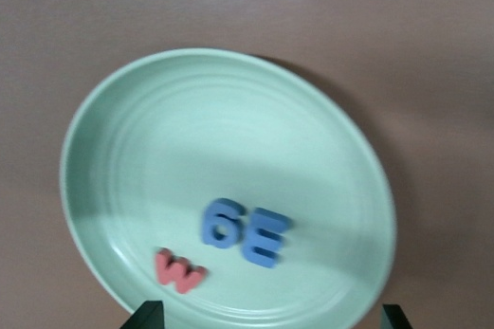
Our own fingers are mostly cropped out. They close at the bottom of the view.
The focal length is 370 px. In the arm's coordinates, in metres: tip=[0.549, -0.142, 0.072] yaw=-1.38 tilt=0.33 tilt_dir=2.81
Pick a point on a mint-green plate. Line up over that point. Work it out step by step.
Mint-green plate: pixel (186, 129)
Where the gripper would land: (299, 239)
Gap right in the image ≈ -0.067 m
Gap up in the image ≈ 0.069 m
Image right, in the arm's axes = (cos(yaw), sin(yaw)) = (cos(-1.38), sin(-1.38)) = (0.190, -0.982)
Image up, in the arm's axes = (-sin(yaw), cos(yaw)) = (0.982, 0.190)
Move = gap right * image right + gap up * image up = -0.067 * (0.190, -0.982) + 0.069 * (0.982, 0.190) = (0.055, 0.079) m
Target = tip + move = (0.549, -0.142) + (0.055, 0.079) = (0.604, -0.063) m
Length of the move = sqrt(0.055^2 + 0.079^2) = 0.096 m
Already lined up (within 0.02 m)? 0.096 >= 0.02, so no
